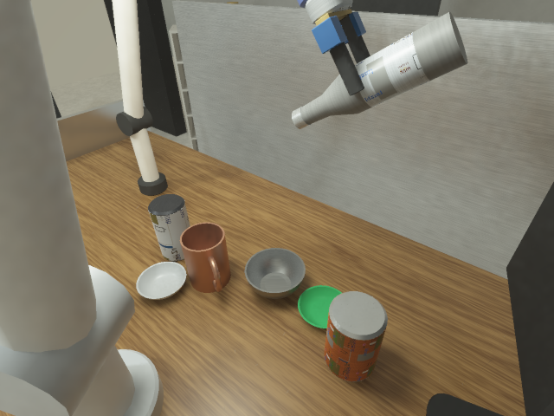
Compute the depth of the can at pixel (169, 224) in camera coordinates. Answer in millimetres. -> Along the camera's viewing axis, the can at pixel (169, 224) is 602 millimeters out.
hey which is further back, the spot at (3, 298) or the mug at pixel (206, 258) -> As for the spot at (3, 298) and the mug at pixel (206, 258), the farther away is the mug at pixel (206, 258).
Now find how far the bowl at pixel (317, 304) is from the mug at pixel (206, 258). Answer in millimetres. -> A straight line from the mug at pixel (206, 258) to the bowl at pixel (317, 304) would be 202 millimeters long.
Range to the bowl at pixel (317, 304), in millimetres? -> The distance between the camera and the bowl at pixel (317, 304) comes out to 566 millimeters.
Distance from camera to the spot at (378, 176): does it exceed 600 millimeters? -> yes
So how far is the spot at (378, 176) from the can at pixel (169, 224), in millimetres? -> The straight-line distance between the spot at (378, 176) and the can at pixel (169, 224) is 590 millimeters.
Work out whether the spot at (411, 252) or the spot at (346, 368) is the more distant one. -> Between the spot at (346, 368) and the spot at (411, 252), the one that lies farther from the camera is the spot at (411, 252).
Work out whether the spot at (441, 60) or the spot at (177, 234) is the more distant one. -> Between the spot at (441, 60) and the spot at (177, 234), the one lying at greater depth is the spot at (177, 234).
